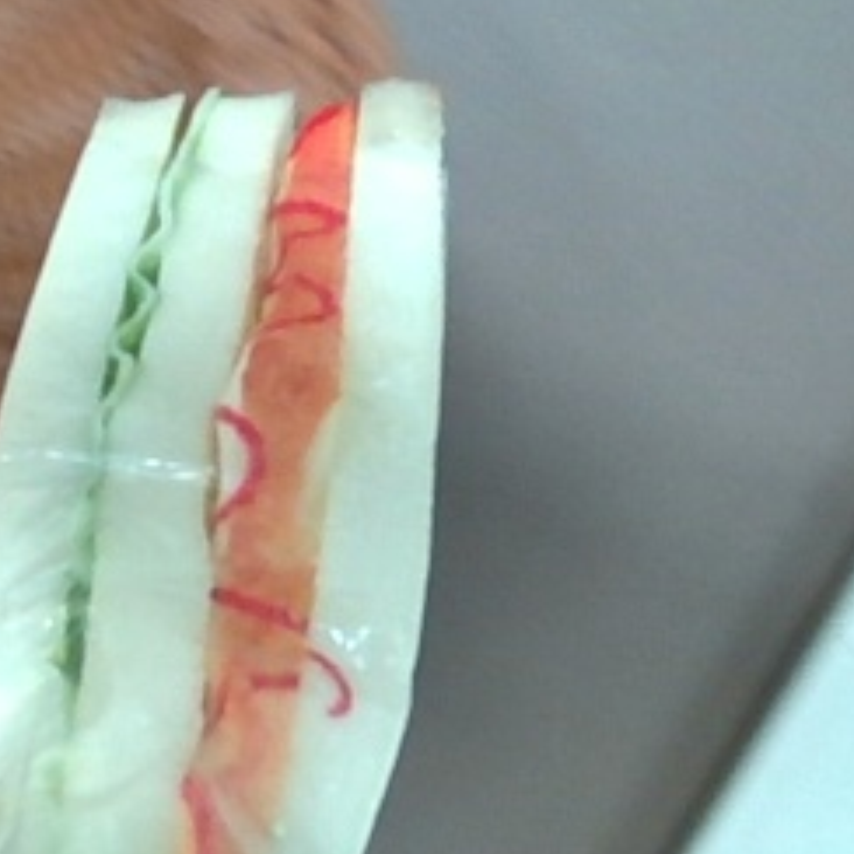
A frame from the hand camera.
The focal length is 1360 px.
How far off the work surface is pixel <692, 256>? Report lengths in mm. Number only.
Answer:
0
